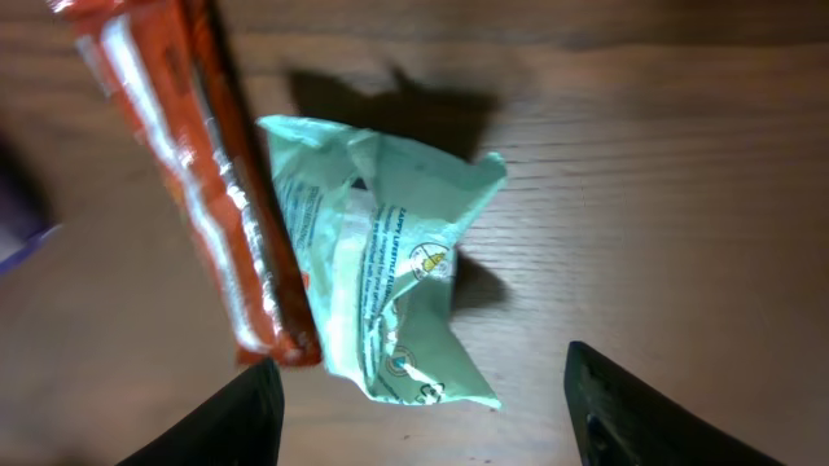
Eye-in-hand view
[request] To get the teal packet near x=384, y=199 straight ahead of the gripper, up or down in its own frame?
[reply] up
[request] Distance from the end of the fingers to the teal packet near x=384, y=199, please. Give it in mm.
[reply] 50
